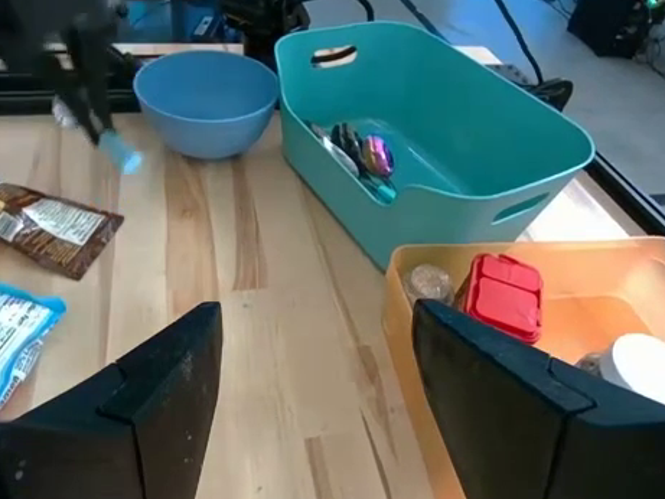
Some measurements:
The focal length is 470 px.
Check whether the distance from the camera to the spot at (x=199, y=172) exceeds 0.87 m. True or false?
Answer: False.
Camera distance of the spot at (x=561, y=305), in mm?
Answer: 434 mm.
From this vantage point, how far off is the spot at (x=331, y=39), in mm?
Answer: 490 mm.
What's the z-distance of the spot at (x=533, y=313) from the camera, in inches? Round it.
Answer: 12 in.
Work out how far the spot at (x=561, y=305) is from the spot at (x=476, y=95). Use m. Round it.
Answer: 0.22 m.
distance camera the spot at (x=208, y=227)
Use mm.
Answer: 433 mm.
